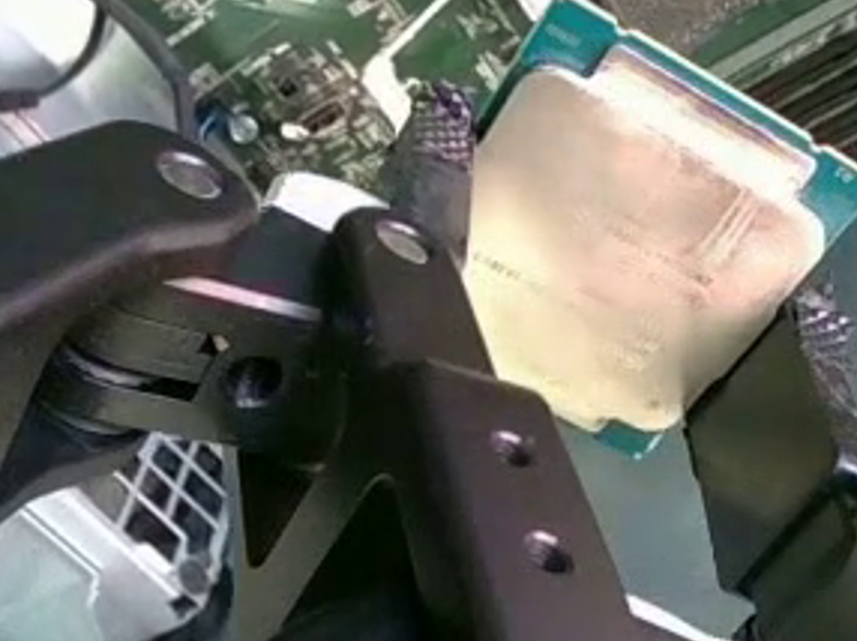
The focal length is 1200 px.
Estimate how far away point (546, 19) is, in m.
0.134
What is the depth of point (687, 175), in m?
0.137
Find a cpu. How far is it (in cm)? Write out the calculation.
Pixel: (669, 238)
Endpoints: (474, 145), (762, 323)
Apparent size = sqrt((762 - 474)**2 + (323 - 145)**2) = 339 px
Actual size ~ 4.2 cm
Depth = focal length * actual size / apparent size = 1200 * 4.2 / 339 = 14.9 cm
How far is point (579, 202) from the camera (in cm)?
14.0
